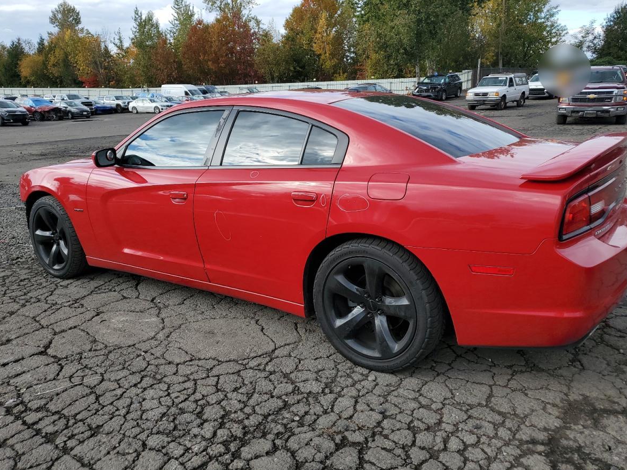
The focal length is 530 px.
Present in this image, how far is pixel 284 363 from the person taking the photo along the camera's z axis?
3059mm

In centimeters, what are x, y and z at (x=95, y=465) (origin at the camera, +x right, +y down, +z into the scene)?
(-93, 98, 227)

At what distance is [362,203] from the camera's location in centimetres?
270

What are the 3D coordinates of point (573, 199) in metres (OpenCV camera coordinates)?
(1.15, -0.16, 2.31)

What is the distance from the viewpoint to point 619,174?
2.86 m

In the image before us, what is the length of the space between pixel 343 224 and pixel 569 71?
15.3 ft

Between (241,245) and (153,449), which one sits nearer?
(153,449)

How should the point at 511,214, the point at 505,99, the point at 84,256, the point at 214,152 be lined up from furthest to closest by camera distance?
the point at 505,99, the point at 84,256, the point at 214,152, the point at 511,214

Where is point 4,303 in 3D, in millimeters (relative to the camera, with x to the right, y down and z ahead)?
(-2373, 528, 4081)

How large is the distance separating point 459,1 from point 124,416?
48418 millimetres

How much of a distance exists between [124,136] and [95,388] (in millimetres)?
19929

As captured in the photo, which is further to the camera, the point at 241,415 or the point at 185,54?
the point at 185,54

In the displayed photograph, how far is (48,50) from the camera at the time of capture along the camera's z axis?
8030 cm

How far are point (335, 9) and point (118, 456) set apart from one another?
63.4 m

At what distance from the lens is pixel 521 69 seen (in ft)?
175

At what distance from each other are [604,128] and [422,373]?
15.8m

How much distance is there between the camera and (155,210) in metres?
3.65

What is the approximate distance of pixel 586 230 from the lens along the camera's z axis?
2409mm

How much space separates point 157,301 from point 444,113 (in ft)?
8.28

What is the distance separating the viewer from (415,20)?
42.1m

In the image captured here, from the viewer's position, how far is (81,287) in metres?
4.37

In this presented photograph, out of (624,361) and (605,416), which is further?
(624,361)

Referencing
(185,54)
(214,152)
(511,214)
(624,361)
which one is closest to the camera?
(511,214)
